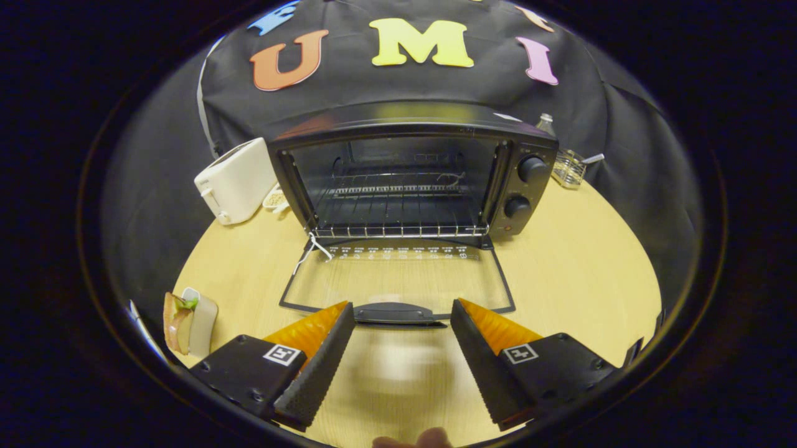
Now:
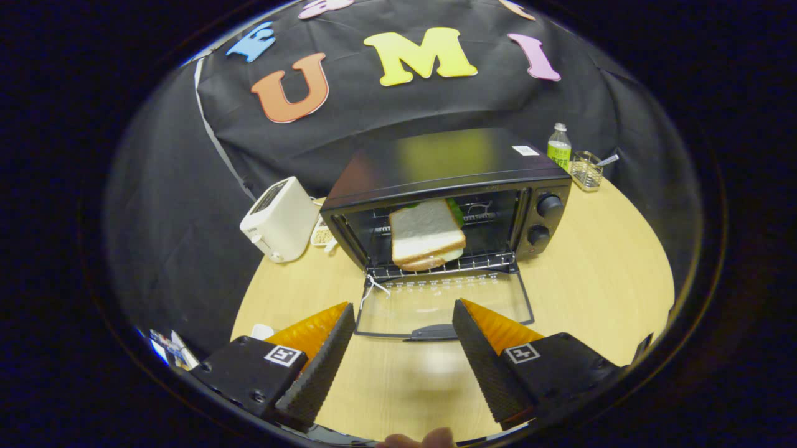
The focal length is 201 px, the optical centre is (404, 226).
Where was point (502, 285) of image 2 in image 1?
[472, 263]
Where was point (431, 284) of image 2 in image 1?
[384, 252]
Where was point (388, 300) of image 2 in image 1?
[330, 266]
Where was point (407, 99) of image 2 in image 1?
[395, 80]
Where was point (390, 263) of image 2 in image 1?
[339, 225]
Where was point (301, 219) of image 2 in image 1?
[258, 179]
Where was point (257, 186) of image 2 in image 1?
[226, 150]
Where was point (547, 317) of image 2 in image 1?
[525, 306]
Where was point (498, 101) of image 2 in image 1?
[486, 93]
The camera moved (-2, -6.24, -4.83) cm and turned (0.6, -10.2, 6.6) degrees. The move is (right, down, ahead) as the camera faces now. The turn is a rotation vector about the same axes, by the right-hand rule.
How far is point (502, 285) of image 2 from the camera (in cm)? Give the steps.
Same point in image 1: (472, 263)
Lens distortion: too large to triangulate
Estimated depth ≈ 29.5 cm
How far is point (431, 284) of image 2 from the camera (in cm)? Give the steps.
Same point in image 1: (384, 252)
Lens distortion: too large to triangulate
Estimated depth ≈ 33.3 cm
